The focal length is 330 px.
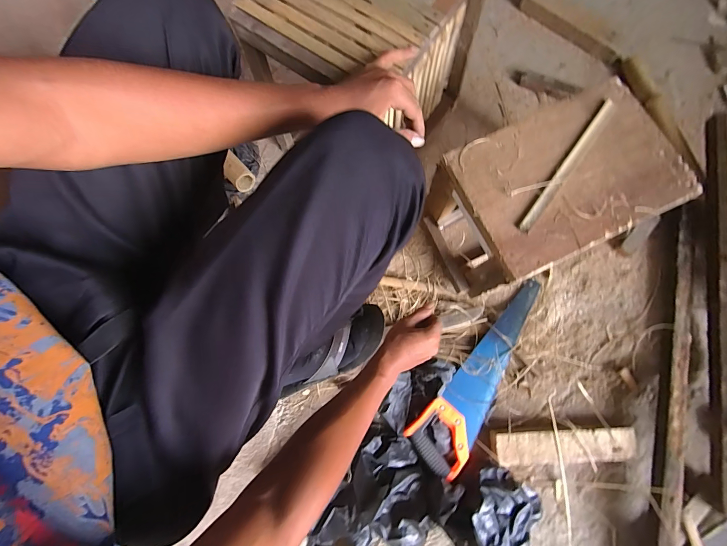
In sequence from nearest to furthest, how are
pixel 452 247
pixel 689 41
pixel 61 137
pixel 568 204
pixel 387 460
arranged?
pixel 61 137, pixel 568 204, pixel 387 460, pixel 452 247, pixel 689 41

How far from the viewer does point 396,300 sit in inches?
27.62

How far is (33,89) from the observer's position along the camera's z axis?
0.707ft

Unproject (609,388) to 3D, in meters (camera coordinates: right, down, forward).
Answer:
(0.497, 0.233, 0.659)

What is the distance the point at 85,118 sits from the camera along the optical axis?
0.243 meters

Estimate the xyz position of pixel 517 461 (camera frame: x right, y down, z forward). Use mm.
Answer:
(290, 354, 614)

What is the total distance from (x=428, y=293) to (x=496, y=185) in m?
0.273

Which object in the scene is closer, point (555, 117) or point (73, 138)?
point (73, 138)

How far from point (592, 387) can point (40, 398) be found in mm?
818

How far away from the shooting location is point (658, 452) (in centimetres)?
59.7

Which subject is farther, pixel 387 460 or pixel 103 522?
pixel 387 460

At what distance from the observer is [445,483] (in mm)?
579

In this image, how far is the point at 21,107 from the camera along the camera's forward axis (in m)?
0.212

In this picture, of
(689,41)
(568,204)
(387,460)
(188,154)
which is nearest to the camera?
(188,154)

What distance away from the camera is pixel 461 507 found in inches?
22.57

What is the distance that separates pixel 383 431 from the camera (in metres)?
0.634

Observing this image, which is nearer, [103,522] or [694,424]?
[103,522]

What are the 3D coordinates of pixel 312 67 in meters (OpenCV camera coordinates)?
(-0.069, -0.277, 0.441)

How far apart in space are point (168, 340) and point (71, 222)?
0.576 feet

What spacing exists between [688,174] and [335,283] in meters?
0.573

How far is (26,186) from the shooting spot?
1.007ft

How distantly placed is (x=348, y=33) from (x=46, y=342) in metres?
0.485

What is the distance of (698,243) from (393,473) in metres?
0.774
